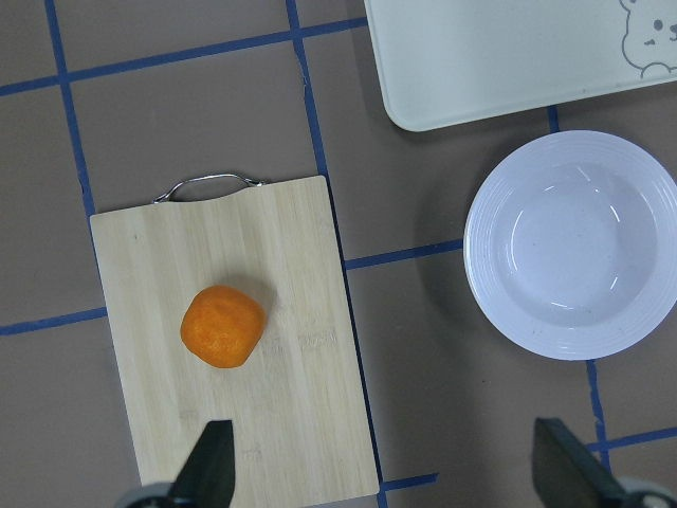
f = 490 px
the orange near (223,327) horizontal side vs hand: Left.
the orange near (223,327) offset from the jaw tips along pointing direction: 0.270m.
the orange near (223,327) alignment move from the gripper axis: Left: 0.118m; down: 0.037m.
